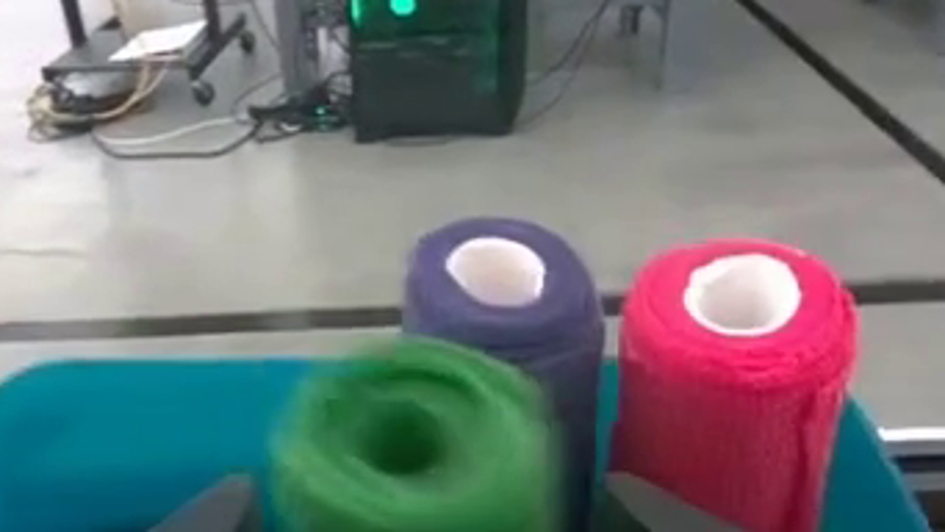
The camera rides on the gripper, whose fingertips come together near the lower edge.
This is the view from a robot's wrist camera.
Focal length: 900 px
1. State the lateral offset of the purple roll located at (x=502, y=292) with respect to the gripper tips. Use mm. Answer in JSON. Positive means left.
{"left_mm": -14}
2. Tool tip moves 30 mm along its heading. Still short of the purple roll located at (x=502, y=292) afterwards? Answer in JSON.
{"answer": true}
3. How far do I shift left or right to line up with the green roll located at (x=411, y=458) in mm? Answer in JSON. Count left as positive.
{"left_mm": 4}
